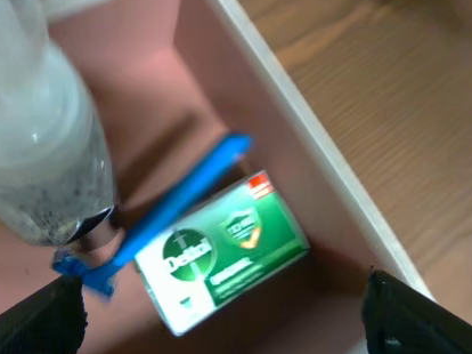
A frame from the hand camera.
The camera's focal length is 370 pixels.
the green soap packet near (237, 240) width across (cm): 5.0
